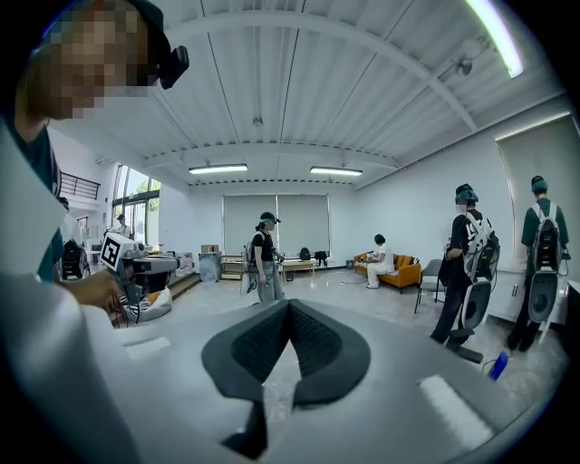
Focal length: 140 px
| the spot at <218, 223> distance to camera | 4.22m. |
| depth reading for the spot at <285, 164> | 3.21m. |
| the spot at <323, 176> depth estimate | 4.01m. |
